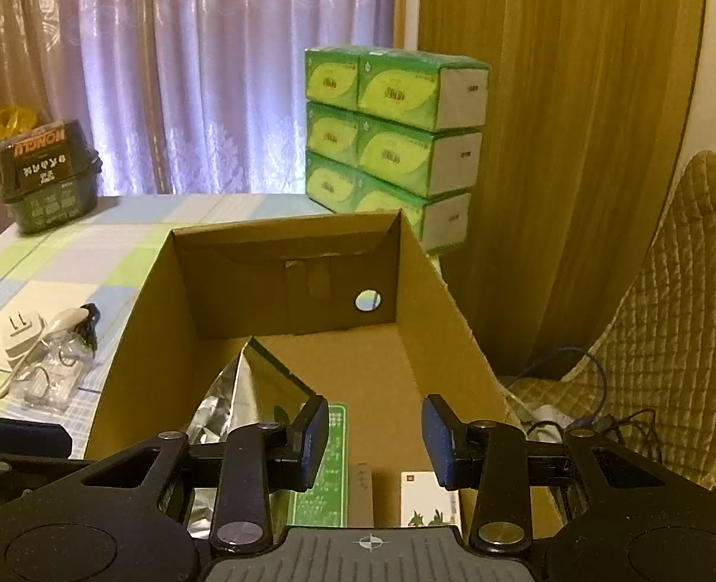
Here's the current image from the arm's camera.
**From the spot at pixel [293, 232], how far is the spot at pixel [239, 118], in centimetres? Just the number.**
131.6

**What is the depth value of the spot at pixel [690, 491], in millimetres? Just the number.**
56

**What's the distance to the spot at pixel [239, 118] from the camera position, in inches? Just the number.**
59.4

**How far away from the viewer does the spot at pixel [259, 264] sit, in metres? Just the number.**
0.402

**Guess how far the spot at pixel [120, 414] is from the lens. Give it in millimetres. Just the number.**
230

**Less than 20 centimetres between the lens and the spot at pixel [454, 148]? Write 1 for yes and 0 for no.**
0

